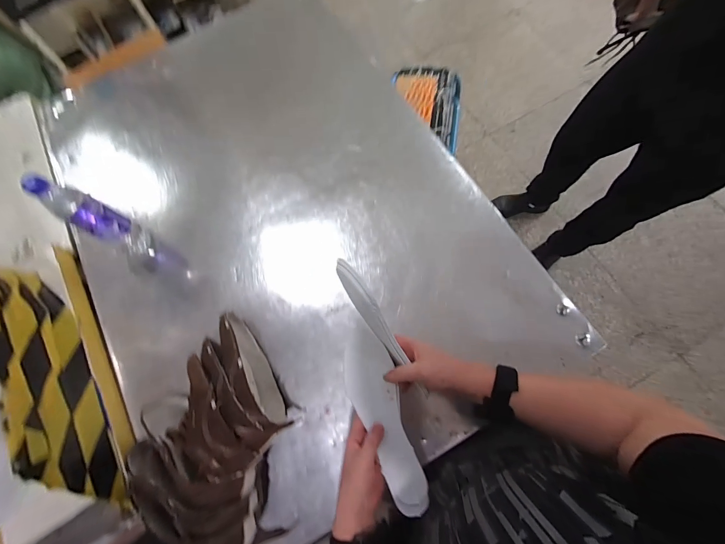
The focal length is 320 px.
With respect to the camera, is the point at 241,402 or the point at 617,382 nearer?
the point at 241,402

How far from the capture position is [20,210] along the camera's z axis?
725mm

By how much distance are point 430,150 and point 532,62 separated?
2.012 m

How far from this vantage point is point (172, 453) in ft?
1.596

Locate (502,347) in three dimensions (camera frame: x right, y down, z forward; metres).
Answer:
(0.256, 0.138, 0.590)

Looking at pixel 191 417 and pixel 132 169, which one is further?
pixel 132 169

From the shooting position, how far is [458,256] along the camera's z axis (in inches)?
25.64

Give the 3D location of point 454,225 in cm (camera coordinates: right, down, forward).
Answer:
(19.1, -9.6, 66.7)

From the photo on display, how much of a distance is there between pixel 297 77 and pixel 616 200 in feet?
3.369

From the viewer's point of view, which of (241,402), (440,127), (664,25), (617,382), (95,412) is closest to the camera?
(241,402)

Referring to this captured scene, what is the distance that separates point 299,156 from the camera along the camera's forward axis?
746mm

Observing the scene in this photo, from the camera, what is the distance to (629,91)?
824 mm

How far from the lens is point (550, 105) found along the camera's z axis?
196.7 cm

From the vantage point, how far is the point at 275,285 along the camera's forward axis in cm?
66.4

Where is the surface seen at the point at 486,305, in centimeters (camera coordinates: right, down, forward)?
(23.9, 6.4, 62.1)

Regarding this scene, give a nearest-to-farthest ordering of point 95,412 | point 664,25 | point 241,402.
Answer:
1. point 241,402
2. point 95,412
3. point 664,25

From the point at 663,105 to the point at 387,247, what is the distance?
0.763 m

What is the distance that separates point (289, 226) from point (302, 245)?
2.03 inches

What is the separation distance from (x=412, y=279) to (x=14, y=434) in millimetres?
629

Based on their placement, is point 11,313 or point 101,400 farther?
point 101,400

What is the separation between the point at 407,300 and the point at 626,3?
948 mm

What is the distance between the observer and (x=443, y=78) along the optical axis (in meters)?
1.161

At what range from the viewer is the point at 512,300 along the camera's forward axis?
0.621 metres
